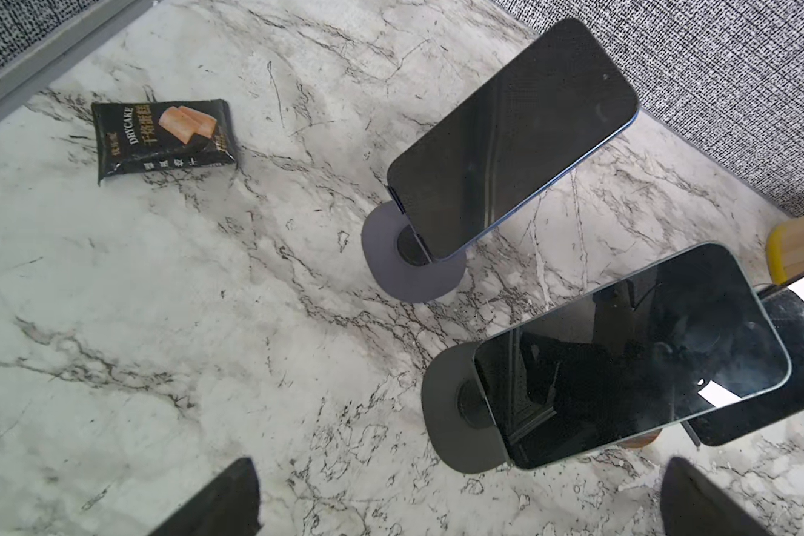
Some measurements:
The dark grey stand at (458, 422) within 40 centimetres of the fingers' ends? Return a boolean. -> True
Up or down in the image to point at the black snack packet? -> Up.
From the fingertips, how far forward (along the gripper axis) is the black snack packet? No need to be exact. Spell it out. -> Nineteen centimetres.
